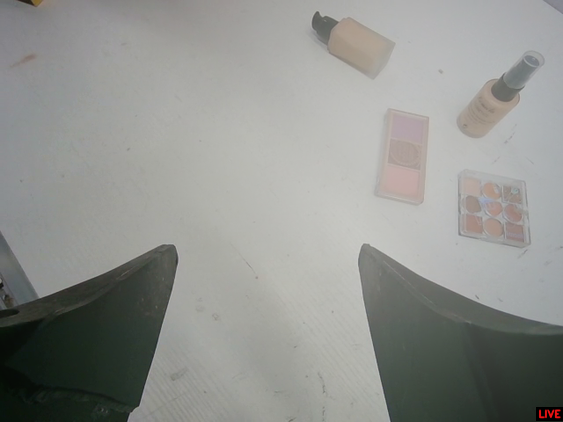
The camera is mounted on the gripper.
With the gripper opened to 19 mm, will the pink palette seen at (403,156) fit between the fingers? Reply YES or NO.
NO
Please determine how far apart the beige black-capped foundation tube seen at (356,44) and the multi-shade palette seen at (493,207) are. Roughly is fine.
228 mm
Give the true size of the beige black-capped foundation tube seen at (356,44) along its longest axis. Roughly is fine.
101 mm
